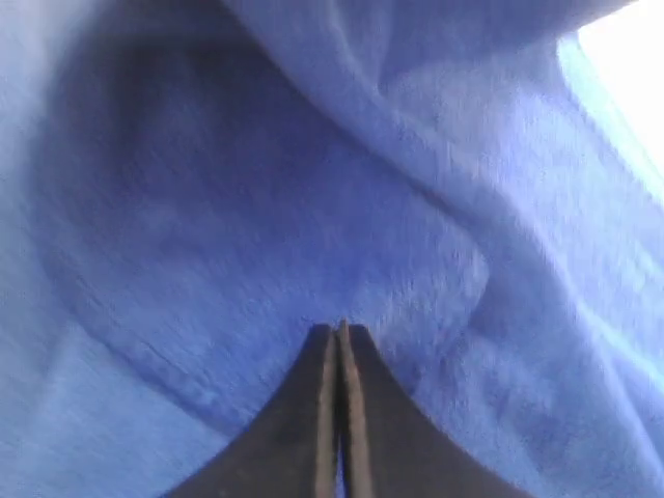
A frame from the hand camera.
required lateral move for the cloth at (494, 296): Right
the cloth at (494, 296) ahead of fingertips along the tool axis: 48 millimeters
